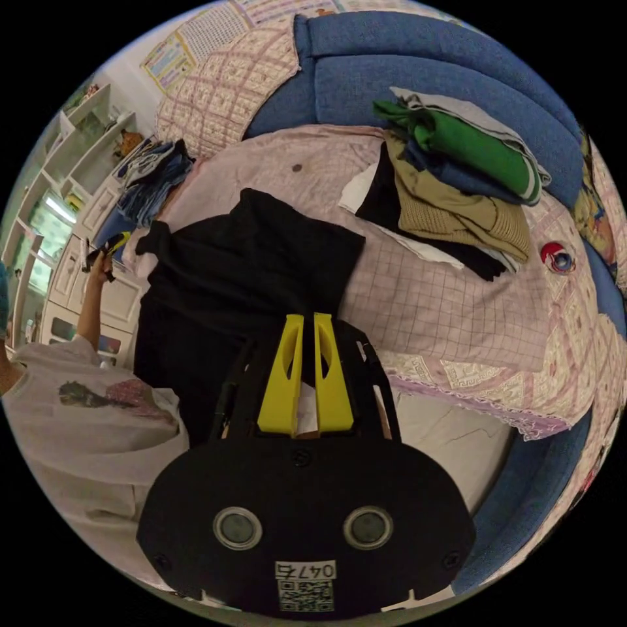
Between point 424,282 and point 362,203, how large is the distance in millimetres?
222

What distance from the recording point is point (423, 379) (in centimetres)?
34.3

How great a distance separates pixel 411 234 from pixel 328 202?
230 mm

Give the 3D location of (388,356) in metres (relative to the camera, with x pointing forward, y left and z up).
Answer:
(0.332, -0.141, -0.068)

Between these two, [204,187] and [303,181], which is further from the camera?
[204,187]

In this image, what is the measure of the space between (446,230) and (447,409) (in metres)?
0.998

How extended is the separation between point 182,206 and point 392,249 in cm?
99.9

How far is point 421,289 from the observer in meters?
0.305

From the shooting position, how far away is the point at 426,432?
807 millimetres

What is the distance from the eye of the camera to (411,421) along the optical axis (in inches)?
33.55

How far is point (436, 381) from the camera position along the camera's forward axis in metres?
0.332

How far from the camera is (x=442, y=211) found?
22.7 centimetres

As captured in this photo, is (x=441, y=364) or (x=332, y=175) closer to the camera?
(x=441, y=364)

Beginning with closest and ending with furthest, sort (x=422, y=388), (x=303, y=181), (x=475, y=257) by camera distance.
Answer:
(x=475, y=257), (x=422, y=388), (x=303, y=181)

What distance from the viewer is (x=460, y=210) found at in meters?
0.209

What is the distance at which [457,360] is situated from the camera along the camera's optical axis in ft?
0.868

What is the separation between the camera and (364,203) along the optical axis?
13.82 inches

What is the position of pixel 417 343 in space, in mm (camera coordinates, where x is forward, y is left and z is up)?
(288, -176, -40)

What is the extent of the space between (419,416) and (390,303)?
892 mm

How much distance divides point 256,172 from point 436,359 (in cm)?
84.1

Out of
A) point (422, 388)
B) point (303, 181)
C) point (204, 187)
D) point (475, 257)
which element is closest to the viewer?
point (475, 257)

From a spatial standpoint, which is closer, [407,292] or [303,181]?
[407,292]

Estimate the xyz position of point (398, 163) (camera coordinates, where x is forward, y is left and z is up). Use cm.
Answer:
(23.9, -15.0, 28.4)
